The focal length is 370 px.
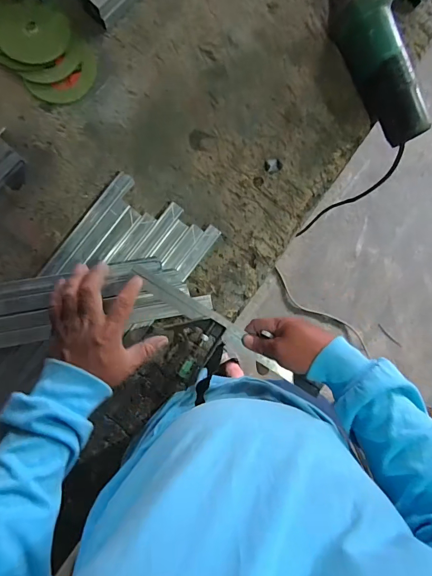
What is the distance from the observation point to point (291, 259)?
1.29 meters

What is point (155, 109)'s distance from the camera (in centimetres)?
54.4

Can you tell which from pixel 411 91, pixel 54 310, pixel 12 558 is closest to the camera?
pixel 12 558

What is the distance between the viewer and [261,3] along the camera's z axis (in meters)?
0.56

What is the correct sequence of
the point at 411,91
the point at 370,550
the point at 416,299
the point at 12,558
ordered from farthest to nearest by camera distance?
the point at 416,299 > the point at 411,91 > the point at 12,558 > the point at 370,550

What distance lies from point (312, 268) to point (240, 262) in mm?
796

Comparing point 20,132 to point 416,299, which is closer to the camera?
point 20,132

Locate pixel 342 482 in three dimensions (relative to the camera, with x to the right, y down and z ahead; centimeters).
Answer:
(10.3, 15.9, 29.5)

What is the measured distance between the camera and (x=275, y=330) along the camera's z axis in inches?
18.36

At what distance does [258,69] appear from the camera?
56.1 centimetres

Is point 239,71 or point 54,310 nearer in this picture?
point 54,310

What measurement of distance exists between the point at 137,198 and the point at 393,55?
0.40 meters

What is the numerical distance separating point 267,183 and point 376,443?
1.220 ft

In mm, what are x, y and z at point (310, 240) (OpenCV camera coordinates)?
(326, -161, 1287)

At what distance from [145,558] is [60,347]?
272 mm

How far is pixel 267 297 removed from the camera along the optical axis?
1290 mm

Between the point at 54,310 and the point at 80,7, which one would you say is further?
the point at 80,7

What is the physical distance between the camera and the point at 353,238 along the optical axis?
4.271 ft

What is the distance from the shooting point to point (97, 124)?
0.54 meters

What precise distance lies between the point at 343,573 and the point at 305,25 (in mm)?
662

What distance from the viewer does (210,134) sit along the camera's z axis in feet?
1.81

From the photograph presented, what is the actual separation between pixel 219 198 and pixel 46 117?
0.871 ft

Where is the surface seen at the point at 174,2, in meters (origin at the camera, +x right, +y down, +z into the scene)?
(-0.060, -0.412, 0.555)
